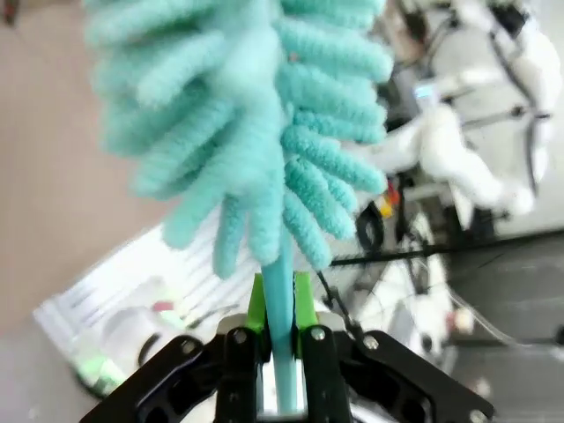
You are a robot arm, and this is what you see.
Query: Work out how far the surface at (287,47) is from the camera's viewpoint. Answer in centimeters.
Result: 8 cm, roughly.
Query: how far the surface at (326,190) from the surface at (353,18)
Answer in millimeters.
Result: Looks like 56 mm.
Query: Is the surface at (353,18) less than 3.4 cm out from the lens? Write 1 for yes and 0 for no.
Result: 0
